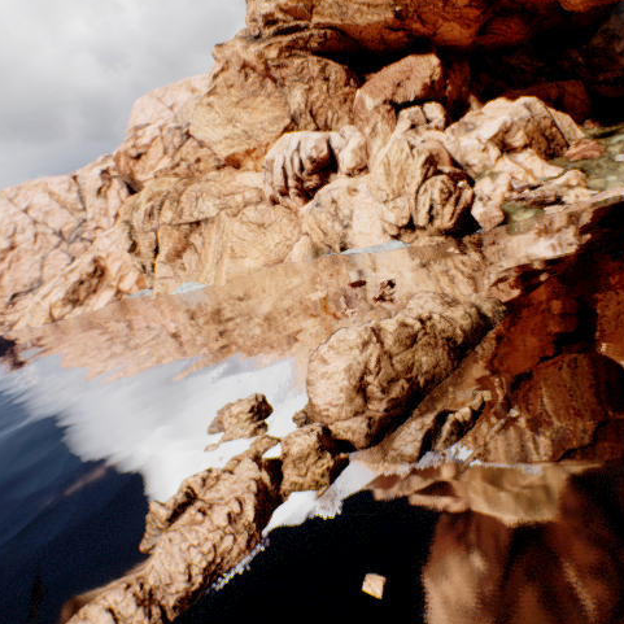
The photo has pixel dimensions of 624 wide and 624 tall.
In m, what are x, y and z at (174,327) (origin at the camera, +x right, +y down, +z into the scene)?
(-11.14, 1.07, 34.59)

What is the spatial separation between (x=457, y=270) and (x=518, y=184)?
13.6 metres

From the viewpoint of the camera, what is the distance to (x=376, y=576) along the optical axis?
824 cm

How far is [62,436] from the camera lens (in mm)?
20571

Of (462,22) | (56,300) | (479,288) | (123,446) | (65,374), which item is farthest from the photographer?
(56,300)

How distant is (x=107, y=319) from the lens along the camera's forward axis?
51436mm

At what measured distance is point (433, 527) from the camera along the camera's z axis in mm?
8787

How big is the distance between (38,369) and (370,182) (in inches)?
1285

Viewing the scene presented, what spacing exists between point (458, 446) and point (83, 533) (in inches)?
428

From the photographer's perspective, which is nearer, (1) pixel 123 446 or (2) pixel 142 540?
(2) pixel 142 540

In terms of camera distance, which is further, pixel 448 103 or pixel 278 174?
pixel 278 174

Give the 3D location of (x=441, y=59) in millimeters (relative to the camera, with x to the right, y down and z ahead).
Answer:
(14472, -28280, 43195)

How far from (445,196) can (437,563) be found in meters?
25.7

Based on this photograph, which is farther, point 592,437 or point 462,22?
point 462,22

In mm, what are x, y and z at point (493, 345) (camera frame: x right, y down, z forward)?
(6358, 1109, 14414)

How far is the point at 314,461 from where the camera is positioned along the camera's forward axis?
1100cm

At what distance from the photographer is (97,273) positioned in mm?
69141

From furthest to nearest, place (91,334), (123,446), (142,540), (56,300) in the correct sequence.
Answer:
(56,300) → (91,334) → (123,446) → (142,540)

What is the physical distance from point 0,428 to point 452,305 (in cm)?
2568

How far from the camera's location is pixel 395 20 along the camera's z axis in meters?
37.1

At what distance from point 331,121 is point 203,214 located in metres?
20.9

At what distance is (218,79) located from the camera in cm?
5343

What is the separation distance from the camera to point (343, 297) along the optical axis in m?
26.2
